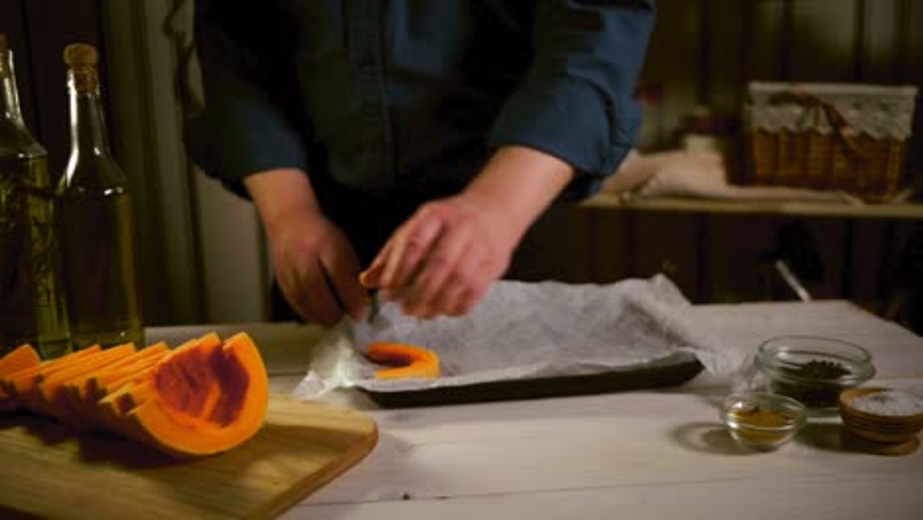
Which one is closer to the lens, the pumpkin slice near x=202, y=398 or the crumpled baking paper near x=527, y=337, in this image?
The pumpkin slice.
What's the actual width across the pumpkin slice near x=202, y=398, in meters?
Something like 0.135 m.
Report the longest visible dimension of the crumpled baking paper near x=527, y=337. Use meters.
It's 0.422 m long.
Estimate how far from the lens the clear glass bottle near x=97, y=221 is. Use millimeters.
Its depth is about 1494 mm.
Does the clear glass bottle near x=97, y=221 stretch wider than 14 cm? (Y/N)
N
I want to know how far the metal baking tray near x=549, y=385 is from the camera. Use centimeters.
That's 147.6 cm.
